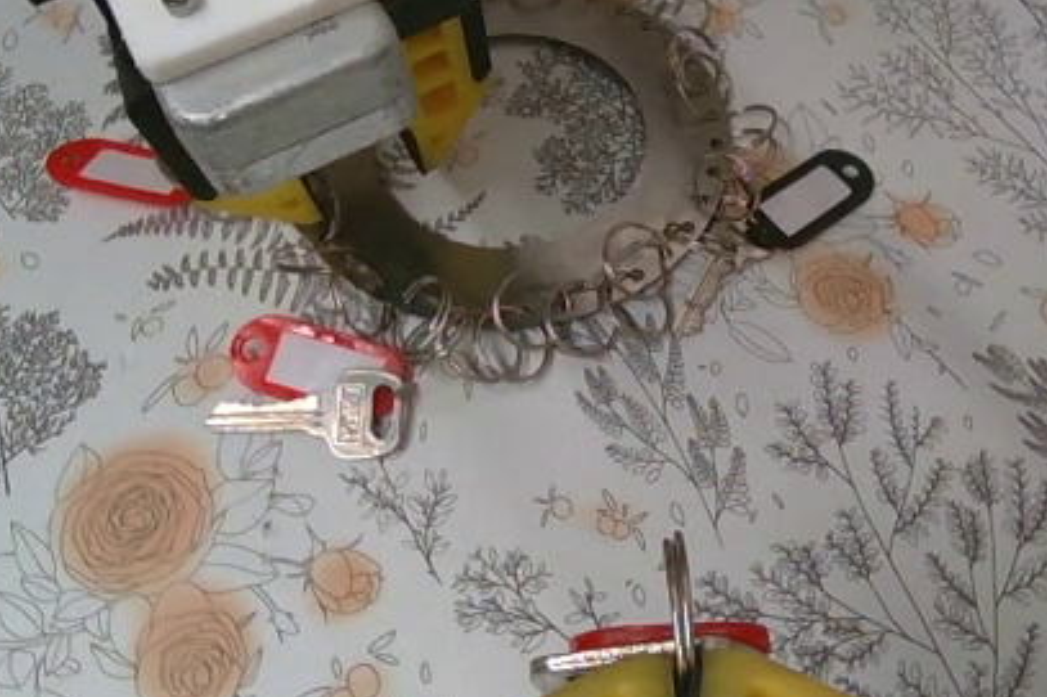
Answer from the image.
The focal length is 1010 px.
Q1. If we keep only the pixel columns to the right of the small black tag at x=827, y=189's center, is the red tag at x=284, y=356's center kept?
A1. no

Q2. With image rows numbered from the top starting at zero, is the row number of the small black tag at x=827, y=189 smaller than that of the red tag at x=284, y=356?
A2. yes

Q3. If the image centre were the origin and the x-axis pointed left, would the small black tag at x=827, y=189's x value be negative or positive?
A3. negative

